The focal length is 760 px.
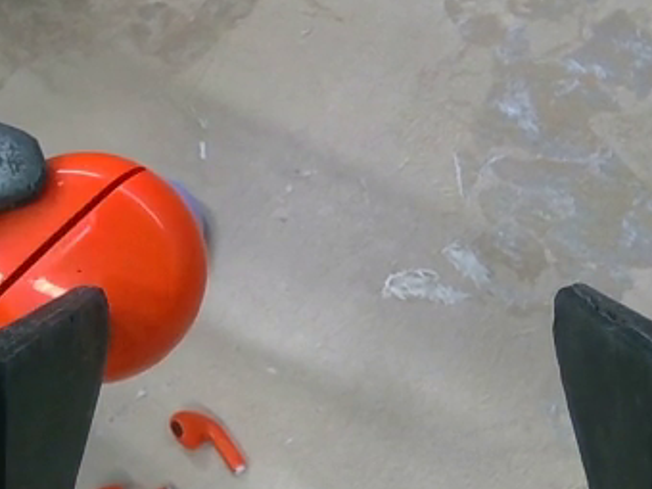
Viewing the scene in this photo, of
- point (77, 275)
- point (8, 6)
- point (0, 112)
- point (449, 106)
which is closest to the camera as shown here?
point (77, 275)

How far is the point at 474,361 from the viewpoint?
0.28m

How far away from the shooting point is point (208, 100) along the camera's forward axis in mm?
349

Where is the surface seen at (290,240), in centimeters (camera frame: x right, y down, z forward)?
(-1.5, -0.2, 31.5)

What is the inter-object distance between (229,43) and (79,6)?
0.09 meters

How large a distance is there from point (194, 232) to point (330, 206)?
0.505 ft

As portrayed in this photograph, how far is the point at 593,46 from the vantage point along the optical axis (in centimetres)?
32.1

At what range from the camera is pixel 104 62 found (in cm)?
36.9

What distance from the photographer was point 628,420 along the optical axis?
113mm

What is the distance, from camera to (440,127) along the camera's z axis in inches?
12.63

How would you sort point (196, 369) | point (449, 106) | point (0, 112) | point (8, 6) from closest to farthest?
point (196, 369), point (449, 106), point (0, 112), point (8, 6)

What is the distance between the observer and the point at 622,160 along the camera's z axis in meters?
0.30

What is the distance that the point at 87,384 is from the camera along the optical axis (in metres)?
0.14

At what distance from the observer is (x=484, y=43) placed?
33.2 centimetres

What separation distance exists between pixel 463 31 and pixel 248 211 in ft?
0.41

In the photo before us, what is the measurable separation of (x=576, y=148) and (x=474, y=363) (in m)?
0.10

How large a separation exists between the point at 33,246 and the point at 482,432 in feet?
0.59

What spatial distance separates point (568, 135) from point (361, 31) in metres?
0.11

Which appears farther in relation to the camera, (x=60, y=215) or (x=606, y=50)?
(x=606, y=50)

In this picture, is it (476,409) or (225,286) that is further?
(225,286)

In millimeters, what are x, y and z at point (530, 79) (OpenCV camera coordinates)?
(88, -71, 321)

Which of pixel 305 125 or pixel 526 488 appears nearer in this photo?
pixel 526 488

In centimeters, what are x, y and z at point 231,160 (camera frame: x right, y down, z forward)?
(-4.2, -3.7, 33.4)
